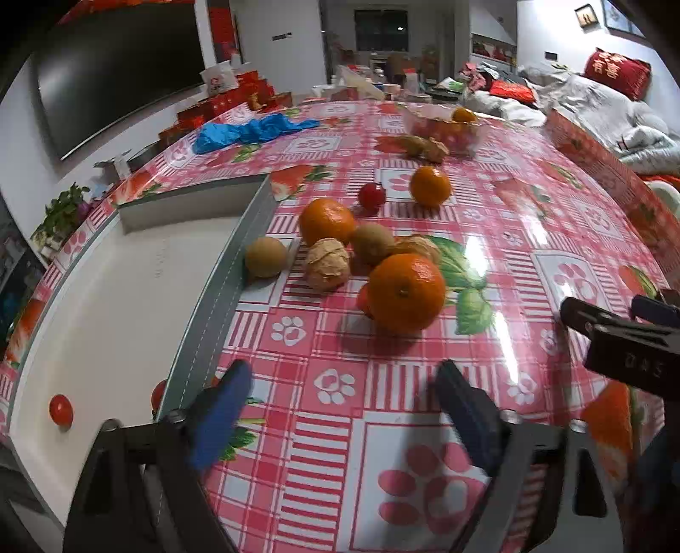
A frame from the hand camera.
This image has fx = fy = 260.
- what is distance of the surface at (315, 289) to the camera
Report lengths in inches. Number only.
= 6.2
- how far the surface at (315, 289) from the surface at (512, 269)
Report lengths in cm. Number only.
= 13.7
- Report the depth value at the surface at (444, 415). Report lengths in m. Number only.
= 0.106
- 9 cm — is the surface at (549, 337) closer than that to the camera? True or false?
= False.
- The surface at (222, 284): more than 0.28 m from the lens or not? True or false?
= False.
